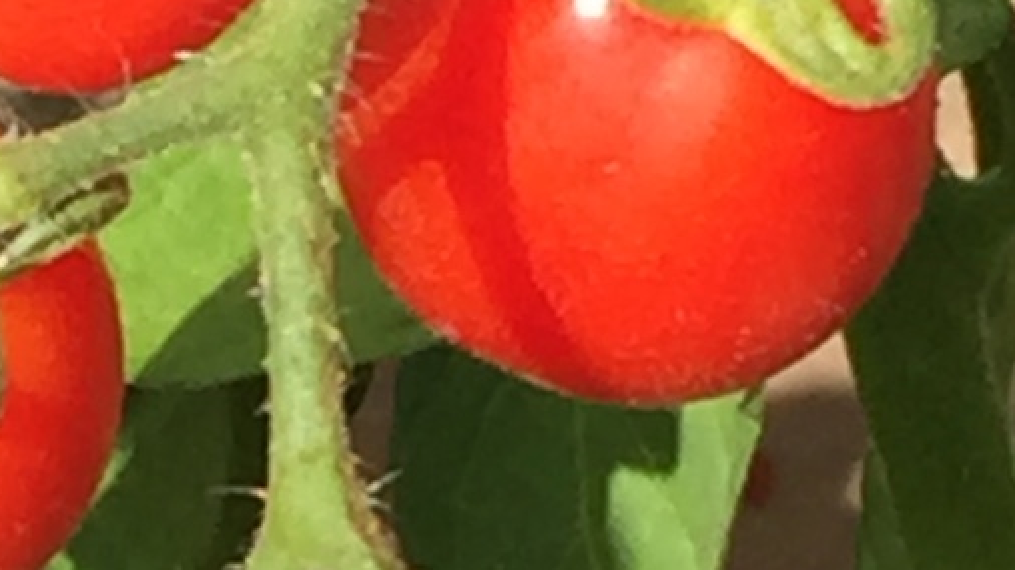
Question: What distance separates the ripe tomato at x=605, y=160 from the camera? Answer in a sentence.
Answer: The ripe tomato at x=605, y=160 appears at a camera distance of 251 mm.

